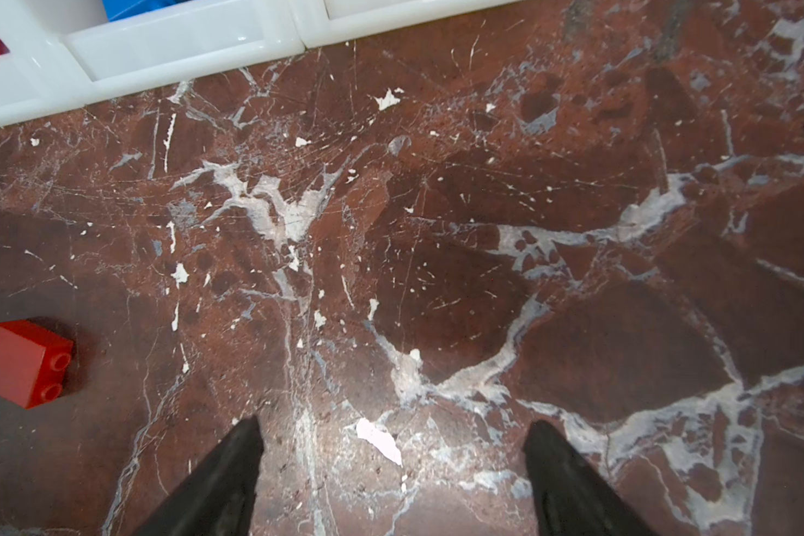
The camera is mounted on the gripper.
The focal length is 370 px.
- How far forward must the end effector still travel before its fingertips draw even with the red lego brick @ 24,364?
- 3 in more.
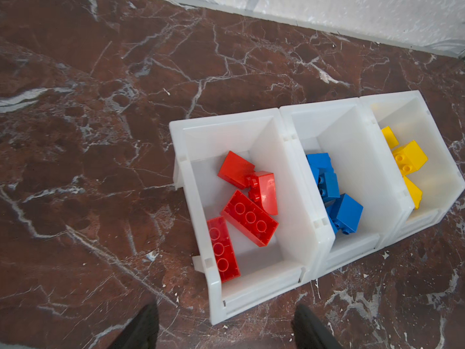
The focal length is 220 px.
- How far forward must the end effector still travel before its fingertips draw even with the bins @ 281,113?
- 7 in more.
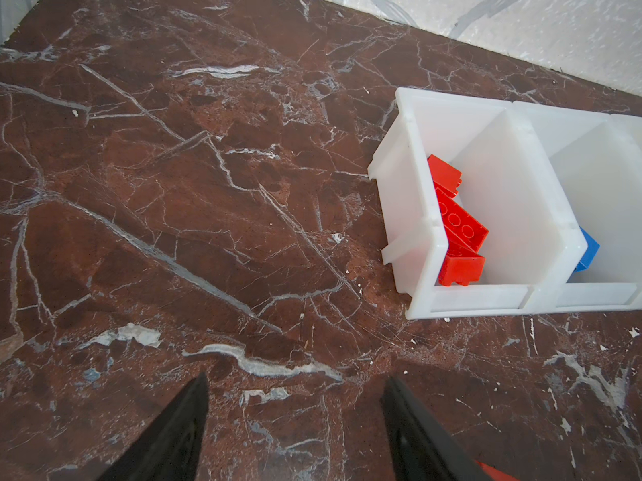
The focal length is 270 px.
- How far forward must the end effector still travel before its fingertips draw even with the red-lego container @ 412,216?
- 6 in more.
